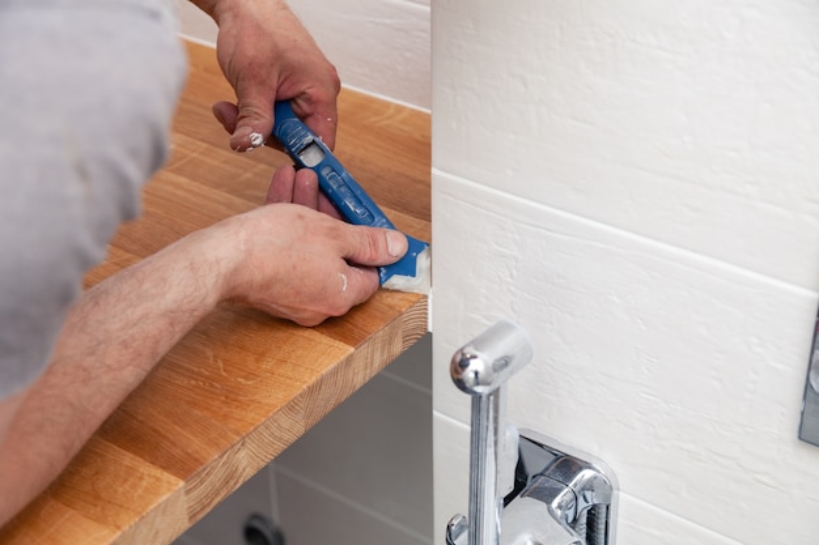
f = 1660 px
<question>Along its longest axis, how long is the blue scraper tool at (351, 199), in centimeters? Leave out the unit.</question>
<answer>18.5</answer>
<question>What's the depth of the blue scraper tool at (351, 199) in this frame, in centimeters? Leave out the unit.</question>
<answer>128.8</answer>
